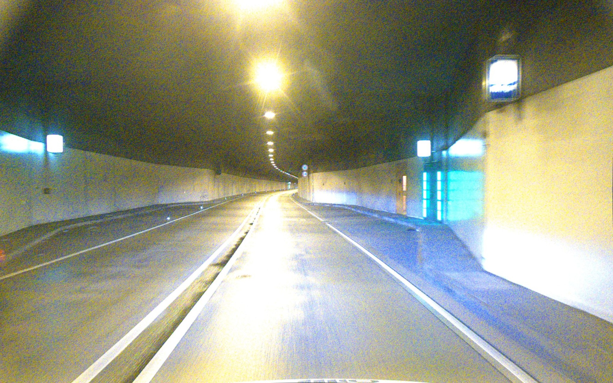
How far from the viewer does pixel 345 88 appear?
18919 millimetres

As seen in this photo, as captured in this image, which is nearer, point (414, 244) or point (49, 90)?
point (414, 244)

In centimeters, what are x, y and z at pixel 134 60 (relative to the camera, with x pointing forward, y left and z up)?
(1468, 505, 348)

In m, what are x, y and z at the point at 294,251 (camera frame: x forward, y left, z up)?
(12.04, 0.39, -1.42)

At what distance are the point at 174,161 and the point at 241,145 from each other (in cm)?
870

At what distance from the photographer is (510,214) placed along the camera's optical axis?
806cm

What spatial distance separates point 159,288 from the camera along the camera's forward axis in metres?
7.84

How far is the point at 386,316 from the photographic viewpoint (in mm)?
6240

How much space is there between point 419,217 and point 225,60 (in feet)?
33.7

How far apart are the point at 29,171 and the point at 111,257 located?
26.6 ft

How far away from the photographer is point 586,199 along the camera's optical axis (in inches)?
235

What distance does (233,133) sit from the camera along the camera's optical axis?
36059mm

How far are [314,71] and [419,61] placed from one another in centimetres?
327

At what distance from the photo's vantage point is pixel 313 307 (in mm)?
6673

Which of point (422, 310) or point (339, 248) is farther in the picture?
point (339, 248)

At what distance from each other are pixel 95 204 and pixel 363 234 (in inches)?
538

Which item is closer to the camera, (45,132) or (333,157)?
(45,132)

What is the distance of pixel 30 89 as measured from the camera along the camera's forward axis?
17.5 meters

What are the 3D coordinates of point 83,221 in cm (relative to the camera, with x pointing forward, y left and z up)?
(2016, 893, -124)

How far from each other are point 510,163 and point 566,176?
1.62m

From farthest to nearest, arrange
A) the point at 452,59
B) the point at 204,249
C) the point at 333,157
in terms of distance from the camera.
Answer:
the point at 333,157, the point at 452,59, the point at 204,249

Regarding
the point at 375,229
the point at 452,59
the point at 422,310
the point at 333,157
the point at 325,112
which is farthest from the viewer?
the point at 333,157

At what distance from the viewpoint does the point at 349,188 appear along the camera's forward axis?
4004cm
